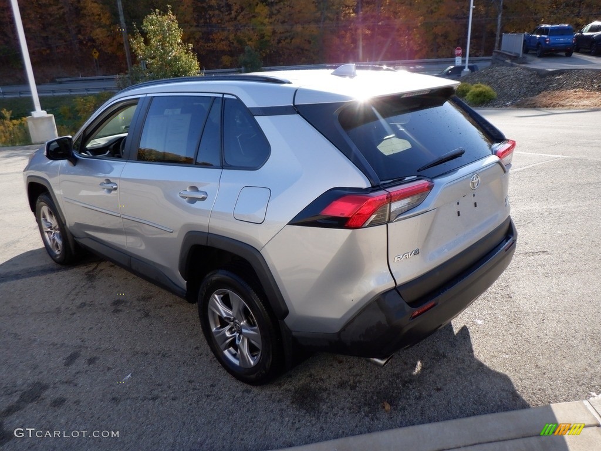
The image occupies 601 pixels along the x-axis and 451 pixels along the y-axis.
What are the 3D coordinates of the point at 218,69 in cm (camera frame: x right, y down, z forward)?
(-928, -1766, 5772)

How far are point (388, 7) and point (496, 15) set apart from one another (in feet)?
38.2

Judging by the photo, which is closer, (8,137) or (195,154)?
(195,154)

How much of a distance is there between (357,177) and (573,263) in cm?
309

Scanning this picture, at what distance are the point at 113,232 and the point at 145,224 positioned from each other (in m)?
0.63

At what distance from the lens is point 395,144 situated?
278 cm

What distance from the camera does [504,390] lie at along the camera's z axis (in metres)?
3.03

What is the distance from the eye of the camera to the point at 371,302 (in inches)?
100

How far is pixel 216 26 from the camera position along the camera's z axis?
5869 cm

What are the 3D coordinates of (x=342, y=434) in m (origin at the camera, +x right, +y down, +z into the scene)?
(0.23, 1.15, 2.80)

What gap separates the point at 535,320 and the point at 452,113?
168 cm

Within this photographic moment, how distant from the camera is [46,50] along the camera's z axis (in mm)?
61375

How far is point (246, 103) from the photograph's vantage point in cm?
306

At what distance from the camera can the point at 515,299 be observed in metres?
4.09

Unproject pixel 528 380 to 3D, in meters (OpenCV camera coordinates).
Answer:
(1.39, 0.94, 3.11)

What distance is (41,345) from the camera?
387 centimetres

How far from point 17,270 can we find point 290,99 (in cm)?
399

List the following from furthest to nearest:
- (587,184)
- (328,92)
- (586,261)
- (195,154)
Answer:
(587,184) → (586,261) → (195,154) → (328,92)

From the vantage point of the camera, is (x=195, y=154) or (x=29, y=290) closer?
(x=195, y=154)

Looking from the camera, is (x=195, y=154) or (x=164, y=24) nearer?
(x=195, y=154)

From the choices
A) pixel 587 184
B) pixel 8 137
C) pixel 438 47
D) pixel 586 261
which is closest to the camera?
pixel 586 261

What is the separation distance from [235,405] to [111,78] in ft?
184

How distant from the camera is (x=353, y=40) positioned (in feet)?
198
